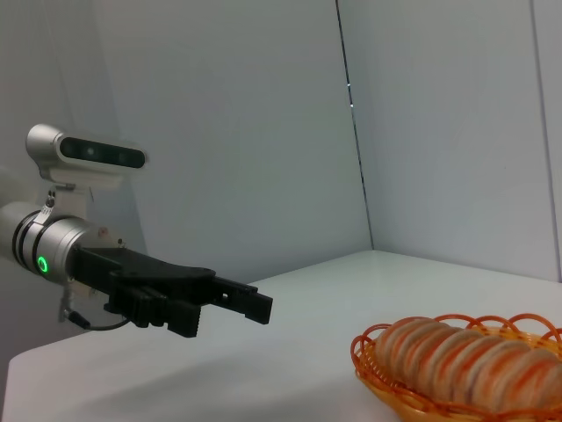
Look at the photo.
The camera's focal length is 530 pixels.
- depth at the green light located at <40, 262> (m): 0.43
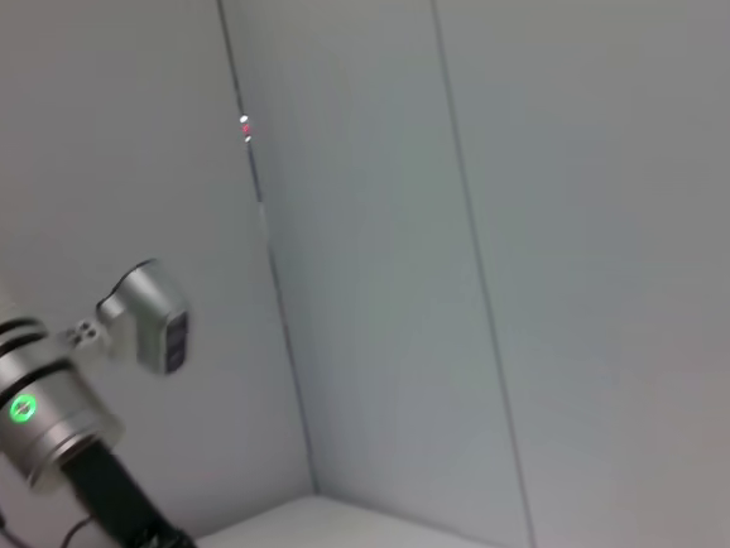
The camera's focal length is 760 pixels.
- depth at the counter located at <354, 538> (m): 0.78
